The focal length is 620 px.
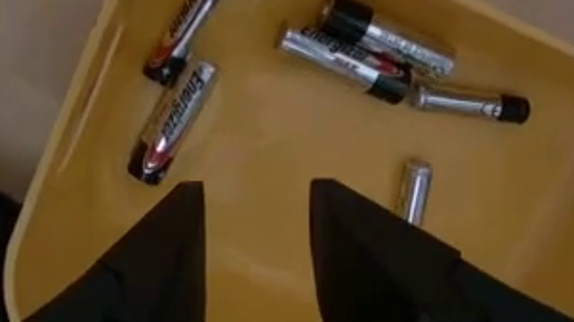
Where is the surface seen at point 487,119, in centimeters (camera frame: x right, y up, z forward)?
(7.4, 1.6, 24.5)

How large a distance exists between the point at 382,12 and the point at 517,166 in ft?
0.29

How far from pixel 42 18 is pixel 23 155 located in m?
0.05

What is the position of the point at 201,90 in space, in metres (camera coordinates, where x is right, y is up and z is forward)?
(-0.031, 0.025, 0.217)

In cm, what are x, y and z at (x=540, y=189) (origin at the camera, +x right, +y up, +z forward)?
(9.9, -1.0, 26.4)

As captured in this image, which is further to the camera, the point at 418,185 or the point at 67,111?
the point at 418,185

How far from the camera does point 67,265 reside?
0.19 metres

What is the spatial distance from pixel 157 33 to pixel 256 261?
99 mm

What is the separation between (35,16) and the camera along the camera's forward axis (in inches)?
8.13

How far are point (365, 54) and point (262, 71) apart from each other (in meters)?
0.04

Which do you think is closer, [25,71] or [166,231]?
[166,231]

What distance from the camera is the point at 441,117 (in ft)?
0.81

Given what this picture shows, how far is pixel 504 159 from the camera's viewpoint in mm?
257

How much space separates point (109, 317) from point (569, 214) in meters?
0.24

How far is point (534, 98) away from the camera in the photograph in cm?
24.9

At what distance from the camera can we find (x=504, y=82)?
24.4 centimetres

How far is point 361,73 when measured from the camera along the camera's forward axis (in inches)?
8.71

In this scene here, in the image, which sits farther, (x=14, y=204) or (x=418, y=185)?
(x=418, y=185)

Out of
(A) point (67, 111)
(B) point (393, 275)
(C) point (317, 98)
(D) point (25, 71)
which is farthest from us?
(C) point (317, 98)

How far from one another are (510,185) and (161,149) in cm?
13.9

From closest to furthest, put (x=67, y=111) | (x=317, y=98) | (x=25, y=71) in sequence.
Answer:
1. (x=67, y=111)
2. (x=25, y=71)
3. (x=317, y=98)

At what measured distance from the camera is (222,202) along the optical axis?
0.788 feet

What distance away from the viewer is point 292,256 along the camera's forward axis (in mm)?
253
